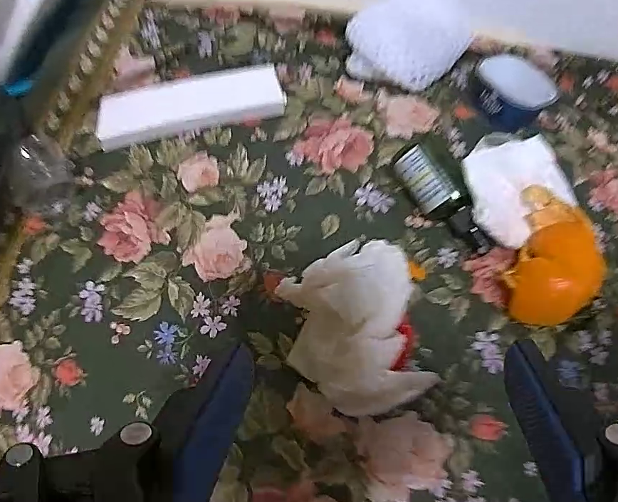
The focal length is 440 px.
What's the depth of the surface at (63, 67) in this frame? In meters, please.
About 0.286 m.
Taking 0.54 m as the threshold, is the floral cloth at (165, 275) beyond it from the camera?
No.
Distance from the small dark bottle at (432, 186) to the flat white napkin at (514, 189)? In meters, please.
About 0.058 m.
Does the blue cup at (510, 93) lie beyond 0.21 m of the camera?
Yes.
